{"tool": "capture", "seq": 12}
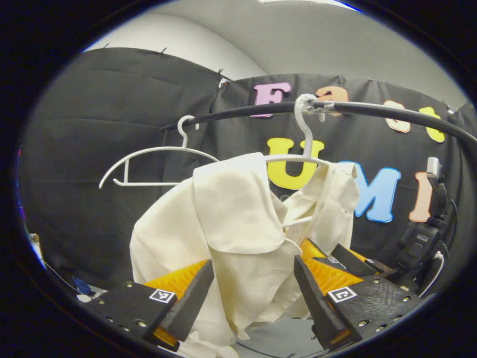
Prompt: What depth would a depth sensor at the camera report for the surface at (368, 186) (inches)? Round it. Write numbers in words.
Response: twenty-two inches

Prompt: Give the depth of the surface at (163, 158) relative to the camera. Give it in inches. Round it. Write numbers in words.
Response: thirty-nine inches

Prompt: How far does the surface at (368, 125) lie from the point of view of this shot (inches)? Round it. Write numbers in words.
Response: twenty-three inches

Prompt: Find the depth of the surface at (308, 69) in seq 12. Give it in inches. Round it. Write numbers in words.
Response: sixty-seven inches

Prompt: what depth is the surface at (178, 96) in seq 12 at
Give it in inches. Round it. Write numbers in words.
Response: thirty-eight inches

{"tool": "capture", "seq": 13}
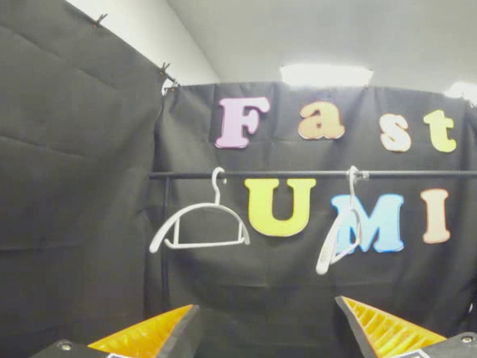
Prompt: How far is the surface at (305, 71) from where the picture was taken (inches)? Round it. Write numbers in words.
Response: one hundred four inches

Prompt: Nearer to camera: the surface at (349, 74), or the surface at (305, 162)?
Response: the surface at (305, 162)

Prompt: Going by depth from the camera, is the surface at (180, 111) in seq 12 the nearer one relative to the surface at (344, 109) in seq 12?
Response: nope

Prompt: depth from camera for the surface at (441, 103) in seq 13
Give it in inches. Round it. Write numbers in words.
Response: forty-one inches

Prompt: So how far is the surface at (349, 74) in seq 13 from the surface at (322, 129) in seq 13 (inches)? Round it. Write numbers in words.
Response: seventy-five inches

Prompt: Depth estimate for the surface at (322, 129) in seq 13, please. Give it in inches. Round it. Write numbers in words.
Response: forty-nine inches

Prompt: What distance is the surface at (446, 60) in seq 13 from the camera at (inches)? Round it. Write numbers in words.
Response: seventy-five inches

